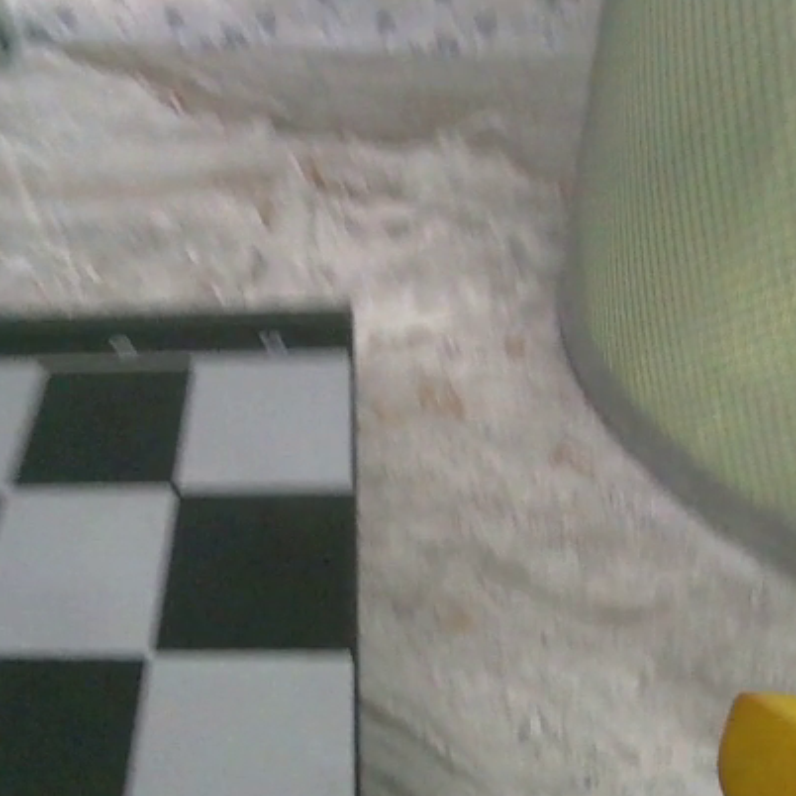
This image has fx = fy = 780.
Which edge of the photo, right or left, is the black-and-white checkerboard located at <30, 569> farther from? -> Right.
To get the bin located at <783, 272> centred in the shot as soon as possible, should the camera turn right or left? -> Right.
